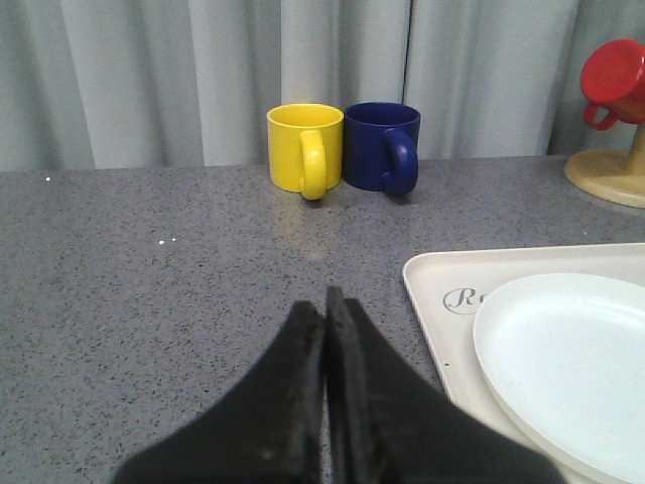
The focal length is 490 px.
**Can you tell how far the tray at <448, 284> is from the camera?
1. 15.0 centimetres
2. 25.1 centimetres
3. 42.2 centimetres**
3

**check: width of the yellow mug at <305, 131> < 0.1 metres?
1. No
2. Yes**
2

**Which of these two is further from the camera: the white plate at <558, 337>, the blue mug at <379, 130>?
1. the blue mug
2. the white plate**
1

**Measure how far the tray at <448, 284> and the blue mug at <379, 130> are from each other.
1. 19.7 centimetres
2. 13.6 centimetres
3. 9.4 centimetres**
1

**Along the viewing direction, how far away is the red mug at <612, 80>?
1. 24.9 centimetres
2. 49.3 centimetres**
2

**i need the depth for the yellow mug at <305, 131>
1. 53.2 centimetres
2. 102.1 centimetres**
1

